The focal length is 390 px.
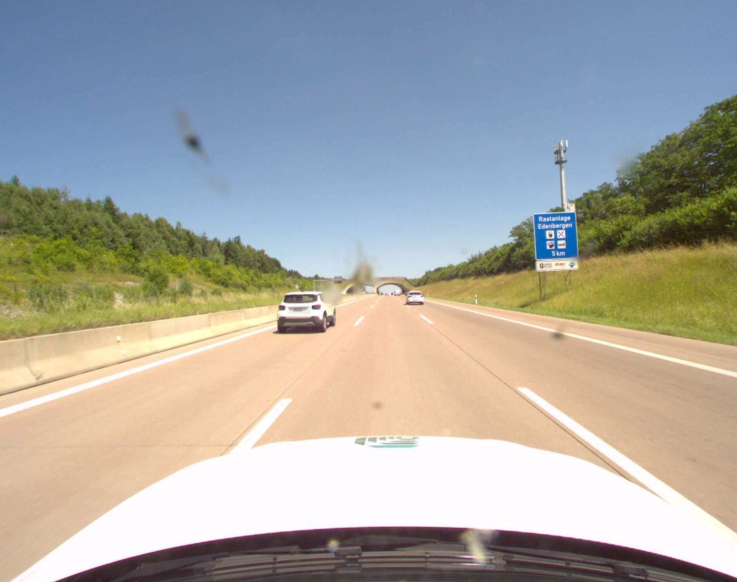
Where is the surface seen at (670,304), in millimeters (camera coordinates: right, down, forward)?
(13649, 599, 17340)

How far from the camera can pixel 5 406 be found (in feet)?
18.9

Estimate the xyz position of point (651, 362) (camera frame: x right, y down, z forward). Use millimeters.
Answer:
(5671, 1401, 7712)

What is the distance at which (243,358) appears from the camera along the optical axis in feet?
30.6

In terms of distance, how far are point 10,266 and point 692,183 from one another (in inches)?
3133

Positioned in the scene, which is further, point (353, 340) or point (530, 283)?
point (530, 283)

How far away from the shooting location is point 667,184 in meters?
54.5

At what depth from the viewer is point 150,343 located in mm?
10471

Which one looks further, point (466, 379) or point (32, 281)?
point (32, 281)

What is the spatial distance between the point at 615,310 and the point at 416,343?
46.7ft

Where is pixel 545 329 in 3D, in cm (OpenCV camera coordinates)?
(649, 139, 1415)

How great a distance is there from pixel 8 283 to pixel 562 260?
49.9 m

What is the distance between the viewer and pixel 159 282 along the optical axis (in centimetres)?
5860

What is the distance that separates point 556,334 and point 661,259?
1719 centimetres

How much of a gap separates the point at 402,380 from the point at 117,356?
6.64 m

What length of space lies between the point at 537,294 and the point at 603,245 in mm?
7942

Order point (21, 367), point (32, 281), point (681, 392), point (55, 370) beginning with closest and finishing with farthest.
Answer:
point (681, 392)
point (21, 367)
point (55, 370)
point (32, 281)

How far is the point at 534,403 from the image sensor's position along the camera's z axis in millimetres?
5129

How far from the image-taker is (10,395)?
6.40 m

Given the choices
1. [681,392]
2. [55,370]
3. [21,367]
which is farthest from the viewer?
[55,370]

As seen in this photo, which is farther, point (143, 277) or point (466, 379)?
point (143, 277)

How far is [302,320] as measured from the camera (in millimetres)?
12304

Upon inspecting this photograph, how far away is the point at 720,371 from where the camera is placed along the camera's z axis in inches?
266
